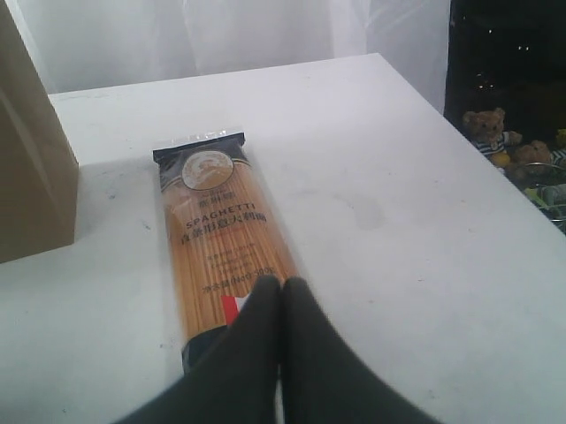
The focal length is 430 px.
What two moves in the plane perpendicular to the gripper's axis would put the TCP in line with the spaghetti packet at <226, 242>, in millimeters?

Move 40 mm to the left and 80 mm down.

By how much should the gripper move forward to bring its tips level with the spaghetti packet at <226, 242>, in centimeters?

20.0 cm in the pointing direction.

